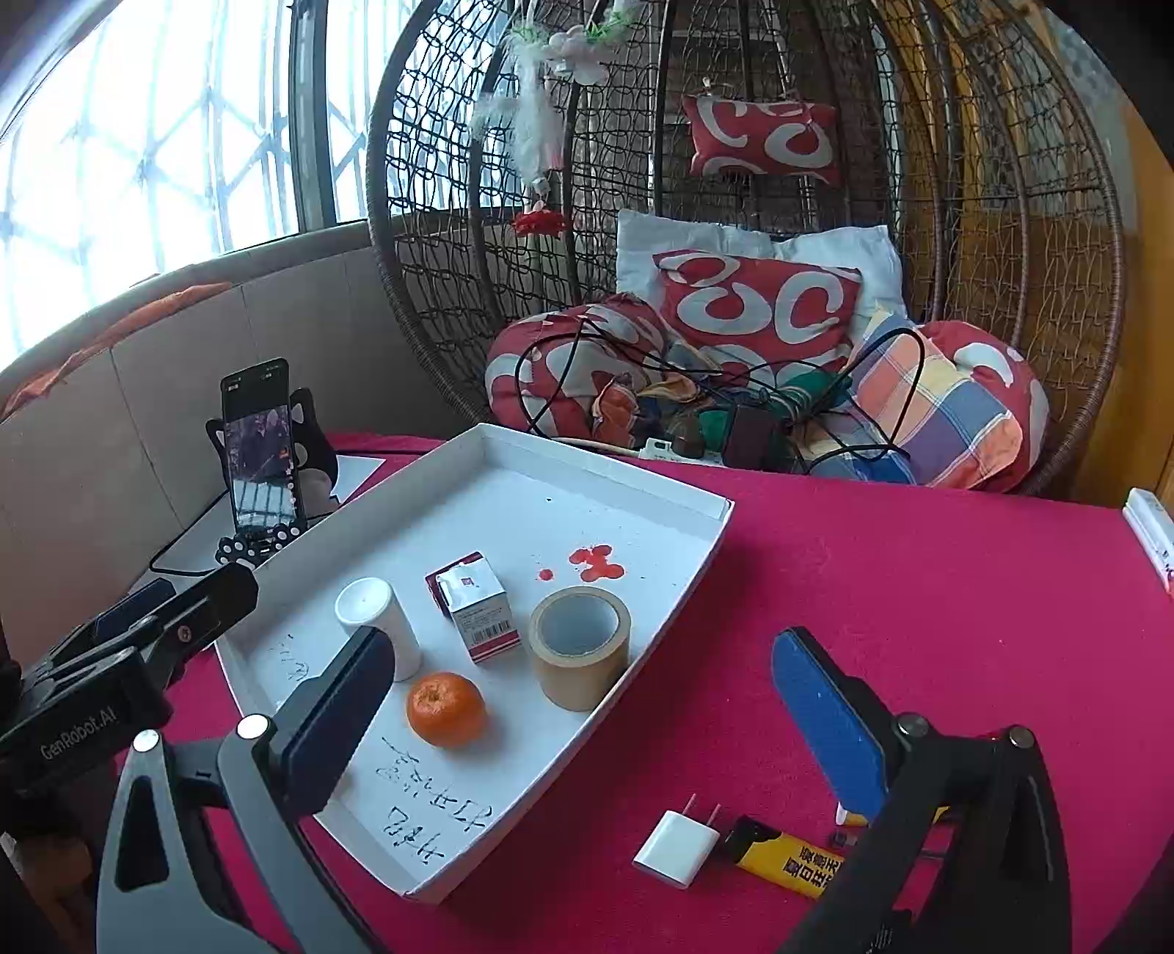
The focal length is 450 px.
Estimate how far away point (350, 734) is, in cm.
7.8
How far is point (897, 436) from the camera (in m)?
0.431
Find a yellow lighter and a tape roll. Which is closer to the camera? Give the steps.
Yellow lighter: at (768, 853), depth ≈ 13.8 cm
Tape roll: at (580, 627), depth ≈ 22.3 cm
Compare the depths: 13.8 < 22.3
Closer to the camera: yellow lighter
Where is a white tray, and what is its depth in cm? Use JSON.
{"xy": [507, 494], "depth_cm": 39.2}
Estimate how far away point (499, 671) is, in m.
0.247
